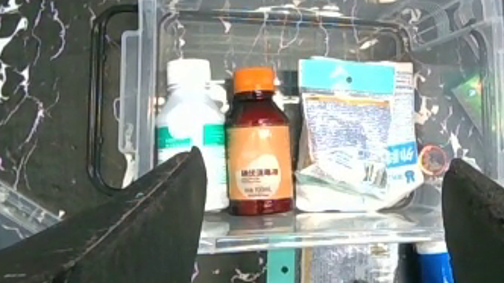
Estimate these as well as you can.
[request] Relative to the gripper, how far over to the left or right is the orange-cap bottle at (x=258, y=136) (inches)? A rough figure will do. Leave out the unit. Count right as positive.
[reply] -2
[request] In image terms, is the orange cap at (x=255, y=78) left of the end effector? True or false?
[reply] True
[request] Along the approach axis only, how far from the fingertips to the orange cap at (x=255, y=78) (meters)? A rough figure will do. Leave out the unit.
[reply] 0.19
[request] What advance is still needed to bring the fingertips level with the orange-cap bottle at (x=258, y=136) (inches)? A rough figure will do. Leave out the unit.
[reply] 6
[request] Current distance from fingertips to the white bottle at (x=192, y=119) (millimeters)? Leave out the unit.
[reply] 248
